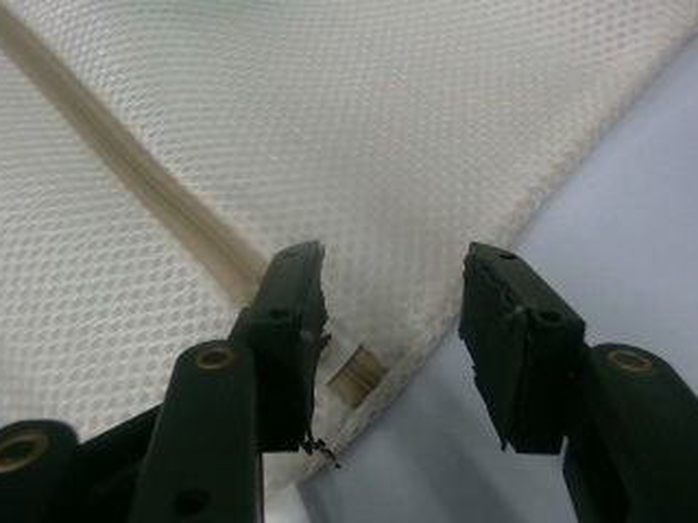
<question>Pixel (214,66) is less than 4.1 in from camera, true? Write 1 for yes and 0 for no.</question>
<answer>0</answer>
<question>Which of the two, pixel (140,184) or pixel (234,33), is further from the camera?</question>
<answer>Pixel (234,33)</answer>
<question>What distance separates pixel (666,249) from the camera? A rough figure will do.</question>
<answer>6 in</answer>
